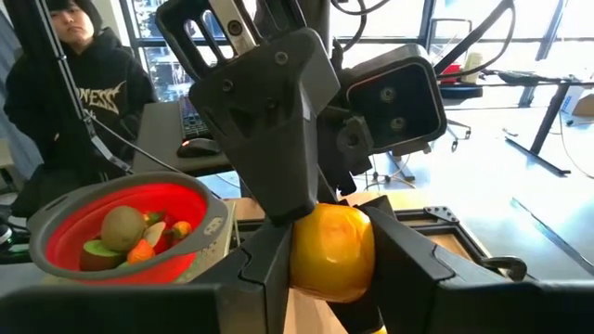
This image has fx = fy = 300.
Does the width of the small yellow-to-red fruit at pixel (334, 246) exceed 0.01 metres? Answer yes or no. Yes.
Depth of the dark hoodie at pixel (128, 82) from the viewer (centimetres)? Approximately 134.2 centimetres.
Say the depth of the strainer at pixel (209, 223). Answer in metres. That's 0.362 metres.
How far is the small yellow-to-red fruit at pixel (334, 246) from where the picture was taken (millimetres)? Maybe 81 millimetres.
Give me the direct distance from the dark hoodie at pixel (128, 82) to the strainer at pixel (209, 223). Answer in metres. That's roughly 1.270 metres.
